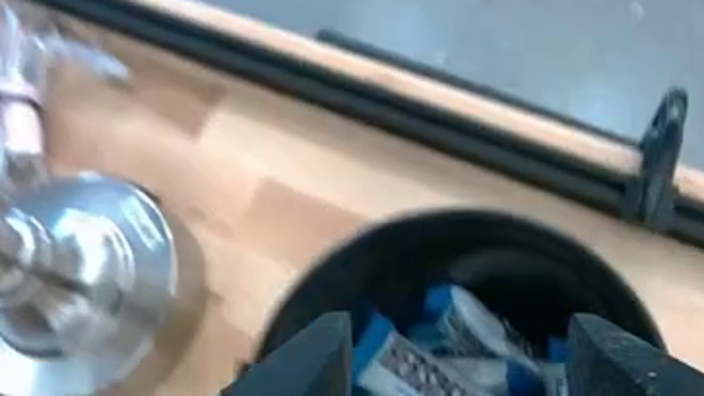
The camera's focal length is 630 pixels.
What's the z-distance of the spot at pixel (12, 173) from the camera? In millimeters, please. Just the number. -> 400
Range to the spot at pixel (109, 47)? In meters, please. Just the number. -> 0.448
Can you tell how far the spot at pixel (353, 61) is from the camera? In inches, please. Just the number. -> 15.8
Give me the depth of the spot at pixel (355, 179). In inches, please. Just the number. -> 14.8
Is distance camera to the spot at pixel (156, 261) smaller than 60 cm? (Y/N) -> Y
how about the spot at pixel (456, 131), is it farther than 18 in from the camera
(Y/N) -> N
